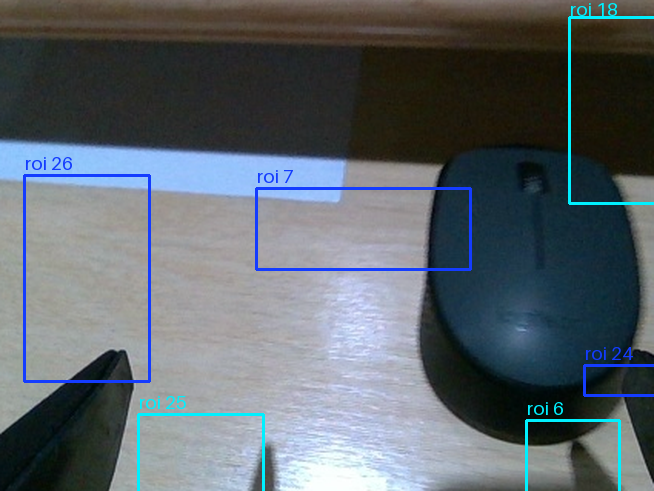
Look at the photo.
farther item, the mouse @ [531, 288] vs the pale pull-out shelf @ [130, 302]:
pale pull-out shelf
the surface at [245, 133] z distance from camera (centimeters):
23
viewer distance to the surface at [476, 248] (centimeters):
17
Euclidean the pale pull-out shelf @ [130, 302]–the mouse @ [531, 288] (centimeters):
13
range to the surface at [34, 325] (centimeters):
20
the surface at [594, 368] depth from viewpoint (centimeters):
15
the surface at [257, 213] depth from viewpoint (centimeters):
21
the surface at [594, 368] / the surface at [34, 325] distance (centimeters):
17
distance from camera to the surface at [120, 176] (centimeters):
23
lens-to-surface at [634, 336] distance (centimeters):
16
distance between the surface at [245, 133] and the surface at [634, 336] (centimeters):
15
